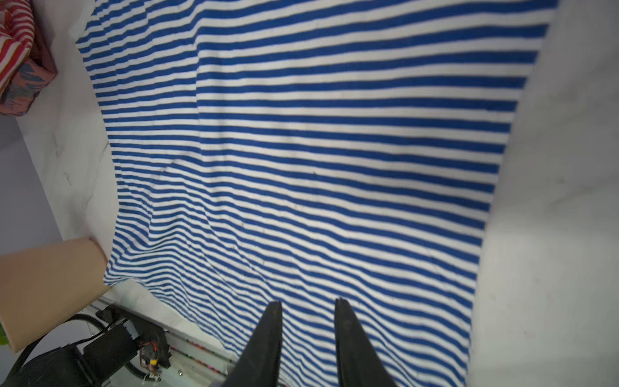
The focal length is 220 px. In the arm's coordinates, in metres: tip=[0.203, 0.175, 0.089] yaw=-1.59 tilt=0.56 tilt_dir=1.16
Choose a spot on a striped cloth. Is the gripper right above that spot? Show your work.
Striped cloth: pixel (308, 125)
Where the gripper would land: (354, 238)
Gap right in the image ≈ -0.036 m
Gap up in the image ≈ 0.072 m
Image right, in the arm's axes = (cos(yaw), sin(yaw)) = (cos(-1.59), sin(-1.59)) = (-0.019, -1.000)
Image up, in the arm's axes = (-sin(yaw), cos(yaw)) = (1.000, -0.019)
Move = gap right * image right + gap up * image up = -0.036 * (-0.019, -1.000) + 0.072 * (1.000, -0.019) = (0.073, 0.035) m
New position = tip + move = (0.203, 0.175) + (0.073, 0.035) = (0.276, 0.210) m
Distance to move = sqrt(0.073^2 + 0.035^2) = 0.081 m
Lined up (within 0.02 m)? 0.081 >= 0.02, so no
